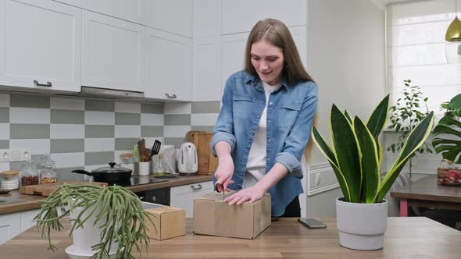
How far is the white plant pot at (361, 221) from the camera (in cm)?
119.5
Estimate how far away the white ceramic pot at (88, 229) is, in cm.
101.5
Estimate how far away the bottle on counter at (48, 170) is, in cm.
284.0
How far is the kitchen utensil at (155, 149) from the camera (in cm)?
361.5
